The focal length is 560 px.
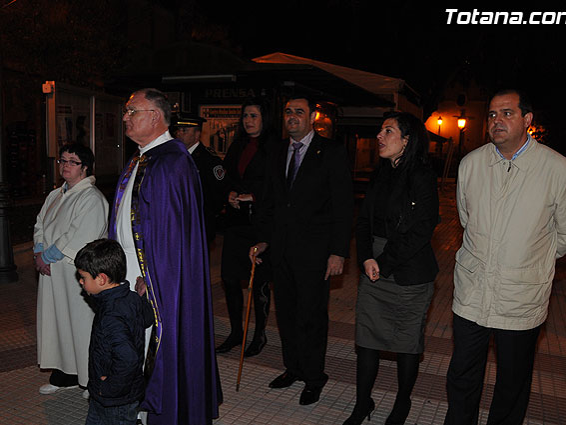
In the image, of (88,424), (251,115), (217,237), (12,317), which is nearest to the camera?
(88,424)

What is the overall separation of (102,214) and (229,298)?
157cm

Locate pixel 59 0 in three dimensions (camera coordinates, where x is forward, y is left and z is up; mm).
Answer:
(13220, 5345, 5058)

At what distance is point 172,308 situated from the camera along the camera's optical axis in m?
3.14

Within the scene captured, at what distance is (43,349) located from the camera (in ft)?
13.5

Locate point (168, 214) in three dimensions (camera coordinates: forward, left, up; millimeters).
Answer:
(3130, 647, -11)

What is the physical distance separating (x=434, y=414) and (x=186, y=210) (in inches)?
95.0

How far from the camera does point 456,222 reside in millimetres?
15305

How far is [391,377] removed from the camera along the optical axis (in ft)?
15.6

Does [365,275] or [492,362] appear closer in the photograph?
[365,275]

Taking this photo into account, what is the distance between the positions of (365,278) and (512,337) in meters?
0.96

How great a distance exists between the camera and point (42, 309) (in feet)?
13.6

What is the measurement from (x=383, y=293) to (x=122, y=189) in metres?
1.79

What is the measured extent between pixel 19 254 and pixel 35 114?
9.05 metres

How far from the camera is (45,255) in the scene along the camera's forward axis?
13.0ft

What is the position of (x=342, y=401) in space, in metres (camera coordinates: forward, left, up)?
(4.27, -0.46, -1.44)

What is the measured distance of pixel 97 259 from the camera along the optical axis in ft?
9.47

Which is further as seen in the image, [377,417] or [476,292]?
[377,417]

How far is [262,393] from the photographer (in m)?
4.33

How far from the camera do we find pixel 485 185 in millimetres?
3342

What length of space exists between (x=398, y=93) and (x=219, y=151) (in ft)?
26.0

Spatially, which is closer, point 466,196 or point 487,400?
point 466,196

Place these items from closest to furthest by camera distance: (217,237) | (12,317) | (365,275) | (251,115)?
(365,275)
(251,115)
(12,317)
(217,237)
